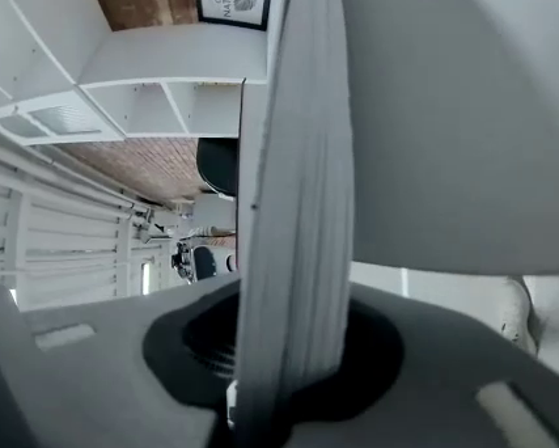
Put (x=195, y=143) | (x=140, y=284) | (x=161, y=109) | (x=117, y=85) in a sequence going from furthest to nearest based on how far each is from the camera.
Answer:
(x=140, y=284) > (x=195, y=143) > (x=161, y=109) > (x=117, y=85)

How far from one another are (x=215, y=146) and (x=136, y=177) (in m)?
2.033

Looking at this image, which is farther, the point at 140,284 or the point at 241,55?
the point at 140,284

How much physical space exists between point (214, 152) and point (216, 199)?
205.5 centimetres

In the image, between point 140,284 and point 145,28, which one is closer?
point 145,28

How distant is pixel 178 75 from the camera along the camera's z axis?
334 mm

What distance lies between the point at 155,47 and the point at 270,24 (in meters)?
0.315

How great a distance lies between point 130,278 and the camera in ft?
9.977

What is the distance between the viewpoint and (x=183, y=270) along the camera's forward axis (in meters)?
1.447

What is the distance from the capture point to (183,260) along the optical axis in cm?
144.3

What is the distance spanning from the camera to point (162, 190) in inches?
105.92

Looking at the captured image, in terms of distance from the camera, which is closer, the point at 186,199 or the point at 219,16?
the point at 219,16

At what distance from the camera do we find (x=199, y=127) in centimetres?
60.0

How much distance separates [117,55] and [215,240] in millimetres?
1279

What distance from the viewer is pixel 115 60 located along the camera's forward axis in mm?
303

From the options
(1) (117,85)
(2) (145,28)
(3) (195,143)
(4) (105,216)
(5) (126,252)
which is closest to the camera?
(2) (145,28)

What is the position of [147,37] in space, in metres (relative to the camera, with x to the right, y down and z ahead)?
(-0.370, -0.484, 0.320)

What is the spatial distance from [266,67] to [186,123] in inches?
13.06

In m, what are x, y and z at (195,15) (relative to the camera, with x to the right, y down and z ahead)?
(-0.266, -0.626, 0.366)

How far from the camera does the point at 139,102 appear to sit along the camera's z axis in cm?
56.3

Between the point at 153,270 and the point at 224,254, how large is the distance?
3286mm

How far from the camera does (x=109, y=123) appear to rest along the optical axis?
46.5cm

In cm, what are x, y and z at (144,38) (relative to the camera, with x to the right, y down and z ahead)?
(-37.7, -47.9, 31.9)
